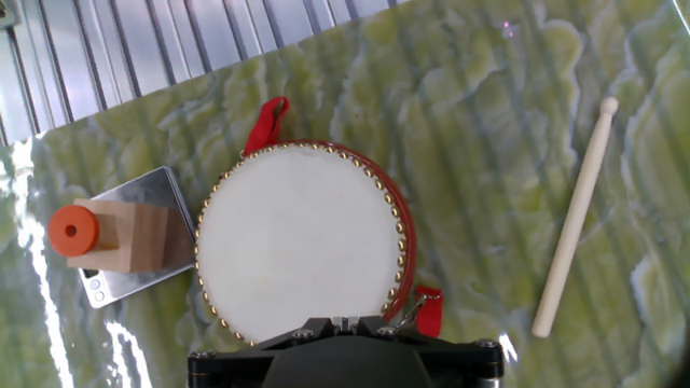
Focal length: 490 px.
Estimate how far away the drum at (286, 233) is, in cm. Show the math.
Actual size: about 17.5 cm
Edge pixels: (214, 189), (403, 305)
Size in pixels = sqrt((403 - 214)^2 + (305 - 189)^2) = 222 px
Depth = focal length * actual size / size in pixels = 490 * 17.5 / 222 = 38.6 cm
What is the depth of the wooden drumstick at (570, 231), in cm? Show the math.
Actual size: about 22.7 cm
Edge pixels: (539, 336), (612, 97)
Size in pixels = sqrt((612 - 539)^2 + (336 - 97)^2) = 250 px
Depth = focal length * actual size / size in pixels = 490 * 22.7 / 250 = 44.5 cm
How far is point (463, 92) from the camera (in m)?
0.472
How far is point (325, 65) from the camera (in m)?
0.489
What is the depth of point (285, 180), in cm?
37.2
